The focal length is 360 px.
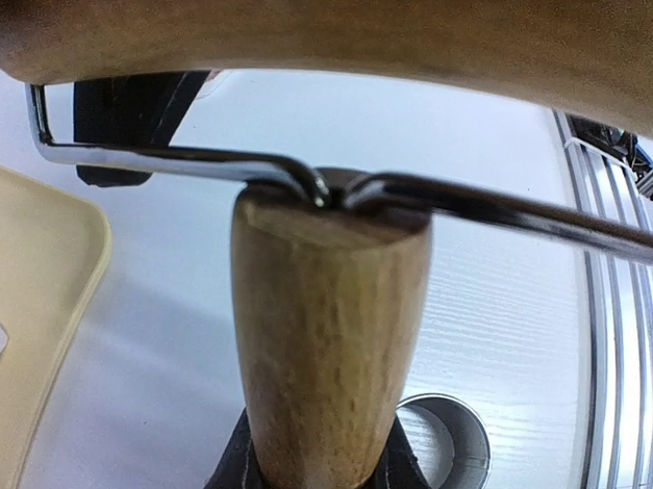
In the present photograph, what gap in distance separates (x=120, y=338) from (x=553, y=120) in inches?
16.24

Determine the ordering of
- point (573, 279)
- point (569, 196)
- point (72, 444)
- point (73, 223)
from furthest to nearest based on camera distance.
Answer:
point (569, 196)
point (573, 279)
point (73, 223)
point (72, 444)

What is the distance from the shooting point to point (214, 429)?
0.490 feet

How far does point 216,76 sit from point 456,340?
0.262m

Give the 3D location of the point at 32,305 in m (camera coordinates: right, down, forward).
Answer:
(-0.175, 0.037, 0.160)

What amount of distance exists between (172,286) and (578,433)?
0.854 feet

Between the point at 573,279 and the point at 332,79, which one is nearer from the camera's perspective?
the point at 573,279

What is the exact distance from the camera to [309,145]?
237mm

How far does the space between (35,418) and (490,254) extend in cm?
28.9

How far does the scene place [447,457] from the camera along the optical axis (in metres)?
0.149

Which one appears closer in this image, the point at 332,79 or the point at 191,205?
the point at 191,205

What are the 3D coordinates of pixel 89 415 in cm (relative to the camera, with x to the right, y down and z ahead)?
(-12.2, 8.9, 14.0)

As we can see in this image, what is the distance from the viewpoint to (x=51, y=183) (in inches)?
7.89

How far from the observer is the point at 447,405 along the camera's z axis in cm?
13.9

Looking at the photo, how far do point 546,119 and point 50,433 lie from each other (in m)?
0.467

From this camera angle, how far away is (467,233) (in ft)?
0.718

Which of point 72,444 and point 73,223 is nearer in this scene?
point 72,444

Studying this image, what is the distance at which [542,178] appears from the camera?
255 millimetres

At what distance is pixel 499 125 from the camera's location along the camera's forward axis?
279 mm

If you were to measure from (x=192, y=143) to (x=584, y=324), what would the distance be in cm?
30.1

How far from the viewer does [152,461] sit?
13.6cm

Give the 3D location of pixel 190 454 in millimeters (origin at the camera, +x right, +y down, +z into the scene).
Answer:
(-65, 101, 142)

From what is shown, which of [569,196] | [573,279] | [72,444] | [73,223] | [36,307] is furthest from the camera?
[569,196]
